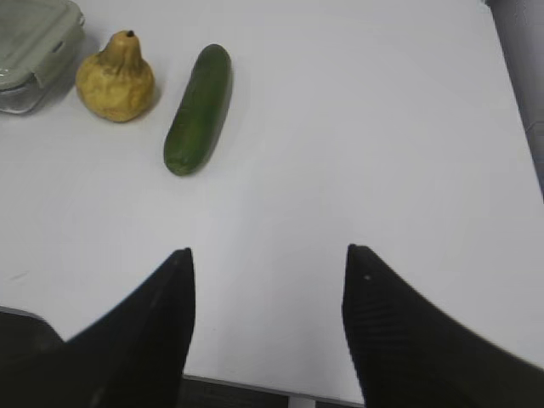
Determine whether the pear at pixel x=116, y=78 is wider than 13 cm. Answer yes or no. no
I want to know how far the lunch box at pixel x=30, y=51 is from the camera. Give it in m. 0.389
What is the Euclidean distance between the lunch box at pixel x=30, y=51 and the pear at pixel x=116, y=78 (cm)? 8.5
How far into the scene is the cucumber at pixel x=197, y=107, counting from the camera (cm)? 40.0
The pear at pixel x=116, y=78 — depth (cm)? 38.6
